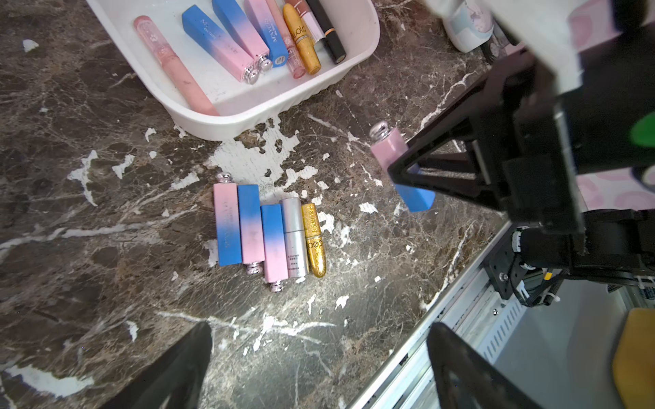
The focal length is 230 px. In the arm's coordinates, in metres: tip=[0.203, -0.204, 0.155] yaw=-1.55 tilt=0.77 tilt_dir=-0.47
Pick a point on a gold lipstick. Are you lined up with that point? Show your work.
Gold lipstick: at (310, 217)
Spot straight below the gripper: (258, 286)
Gap right in the image ≈ 0.047 m
Gap up in the image ≈ 0.064 m
Image right, in the arm's axes = (cos(yaw), sin(yaw)) = (cos(-1.55), sin(-1.55)) = (0.021, -1.000)
Image up, in the arm's axes = (-sin(yaw), cos(yaw)) = (1.000, 0.021)
Move = gap right * image right + gap up * image up = 0.047 * (0.021, -1.000) + 0.064 * (1.000, 0.021) = (0.065, -0.046) m
New position = tip + move = (0.203, -0.204) + (0.065, -0.046) = (0.268, -0.250) m
Length of the move = sqrt(0.065^2 + (-0.046)^2) = 0.080 m
Lined up (within 0.02 m)? 0.080 >= 0.02, so no
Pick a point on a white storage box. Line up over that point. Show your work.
White storage box: at (353, 20)
Spot straight below the gripper: (258, 286)
Gap right in the image ≈ 0.090 m
Gap up in the image ≈ 0.286 m
Image right, in the arm's axes = (cos(yaw), sin(yaw)) = (cos(-1.55), sin(-1.55)) = (0.021, -1.000)
Image up, in the arm's axes = (-sin(yaw), cos(yaw)) = (1.000, 0.021)
Move = gap right * image right + gap up * image up = 0.090 * (0.021, -1.000) + 0.286 * (1.000, 0.021) = (0.288, -0.084) m
New position = tip + move = (0.203, -0.204) + (0.288, -0.084) = (0.491, -0.288) m
Length of the move = sqrt(0.288^2 + (-0.084)^2) = 0.300 m
Lined up to begin with (within 0.02 m)? 0.300 >= 0.02, so no
